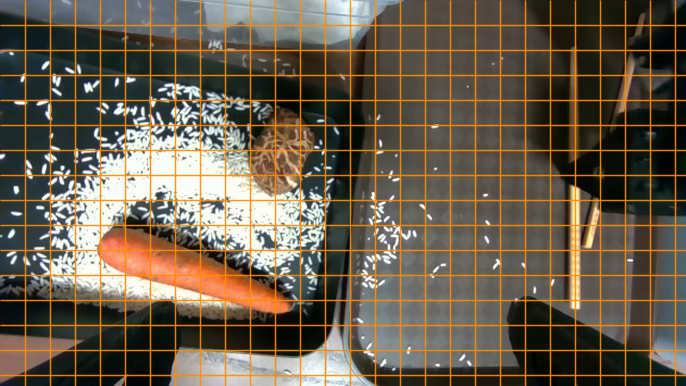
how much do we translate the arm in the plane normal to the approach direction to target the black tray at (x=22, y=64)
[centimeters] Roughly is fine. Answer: 23 centimetres to the left, 5 centimetres up
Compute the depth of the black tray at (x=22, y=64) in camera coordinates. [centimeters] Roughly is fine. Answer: approximately 24 centimetres
